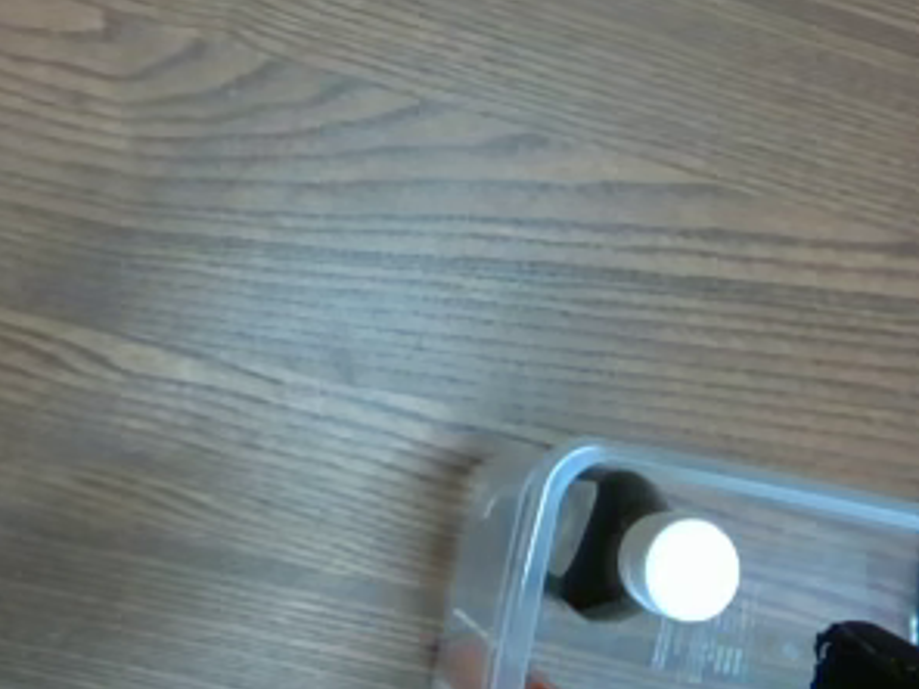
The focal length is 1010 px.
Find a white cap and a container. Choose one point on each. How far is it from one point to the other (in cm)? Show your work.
White cap: at (675, 557), depth ≈ 29.5 cm
Container: at (697, 687), depth ≈ 41.2 cm
Offset across the image ≈ 9.8 cm
Depth offset = 41.2 − 29.5 = 11.7 cm
Total distance = √(offset across the image² + depth offset²) = √(9.8² + 11.7²) = 15.3 cm
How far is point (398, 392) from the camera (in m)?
0.402
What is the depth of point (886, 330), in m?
0.441
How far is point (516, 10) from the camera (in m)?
0.422
